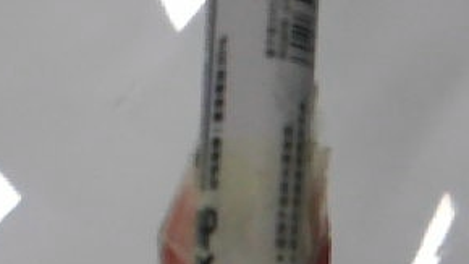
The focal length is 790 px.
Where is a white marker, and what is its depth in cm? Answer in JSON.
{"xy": [262, 0], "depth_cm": 10.3}
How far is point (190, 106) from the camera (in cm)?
27.6
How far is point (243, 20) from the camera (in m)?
0.104
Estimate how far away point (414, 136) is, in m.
0.295
